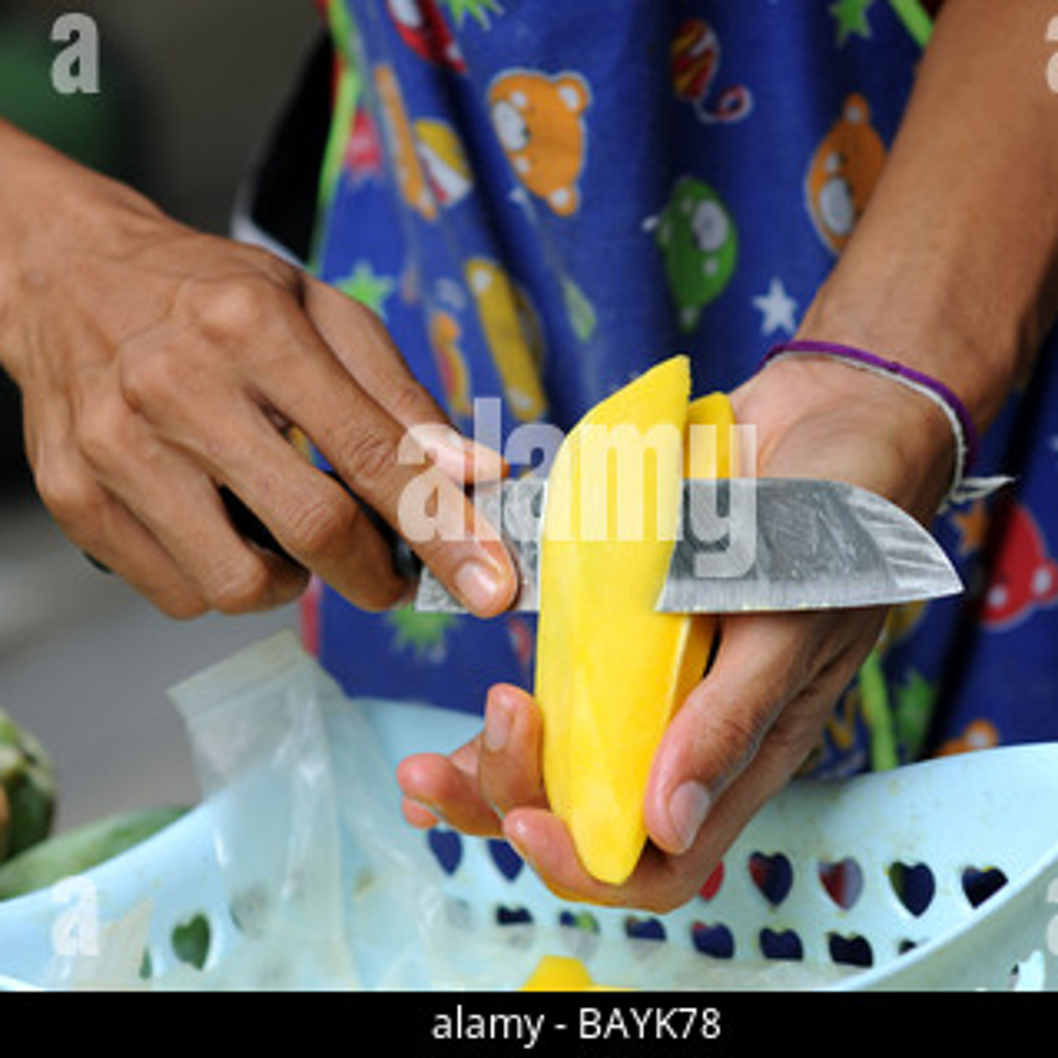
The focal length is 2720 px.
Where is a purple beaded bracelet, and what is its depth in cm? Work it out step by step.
Position in the image: (917, 386)
Edges: (797, 339), (999, 479)
Span in the image = sqrt((999 - 797)^2 + (479 - 339)^2) = 246 px
Physical span: about 7.2 cm
Depth = focal length * physical span / span in the image = 2720 * 7.2 / 246 = 79.6 cm
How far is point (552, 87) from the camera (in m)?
0.88
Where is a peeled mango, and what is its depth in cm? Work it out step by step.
Position in the image: (615, 608)
Edges: (588, 867), (655, 369)
Span in the image = sqrt((655 - 588)^2 + (867 - 369)^2) = 502 px
Physical span: about 13.5 cm
Depth = focal length * physical span / span in the image = 2720 * 13.5 / 502 = 73.1 cm
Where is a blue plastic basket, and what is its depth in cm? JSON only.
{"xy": [757, 913], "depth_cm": 82.2}
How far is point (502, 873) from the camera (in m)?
0.88
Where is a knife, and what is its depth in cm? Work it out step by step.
Position in the image: (747, 545)
Edges: (402, 552), (946, 558)
Span in the image = sqrt((946 - 402)^2 + (558 - 552)^2) = 544 px
Physical span: about 14.5 cm
Depth = focal length * physical span / span in the image = 2720 * 14.5 / 544 = 72.5 cm
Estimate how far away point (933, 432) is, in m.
0.78
